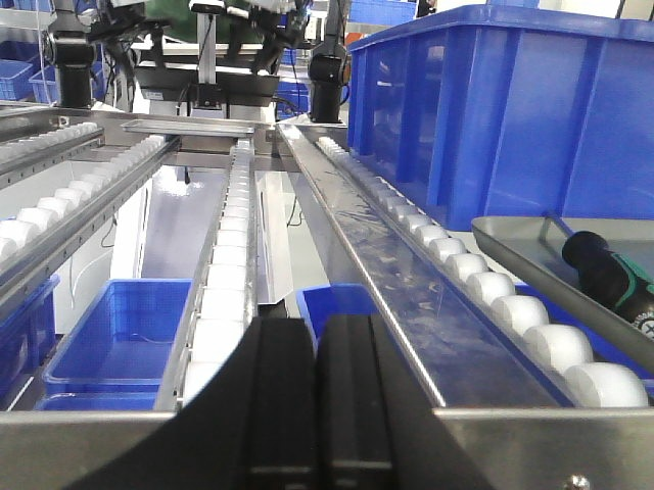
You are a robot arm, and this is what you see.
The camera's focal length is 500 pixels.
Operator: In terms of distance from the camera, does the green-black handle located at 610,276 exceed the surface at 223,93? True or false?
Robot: false
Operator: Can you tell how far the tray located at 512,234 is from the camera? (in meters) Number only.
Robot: 0.390
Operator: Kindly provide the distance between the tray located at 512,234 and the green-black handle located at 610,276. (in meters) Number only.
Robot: 0.118
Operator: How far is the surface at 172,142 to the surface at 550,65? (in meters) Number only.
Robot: 0.681
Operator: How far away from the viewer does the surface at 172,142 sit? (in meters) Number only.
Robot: 0.901
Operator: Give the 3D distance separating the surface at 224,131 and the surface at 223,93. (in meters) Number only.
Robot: 0.509
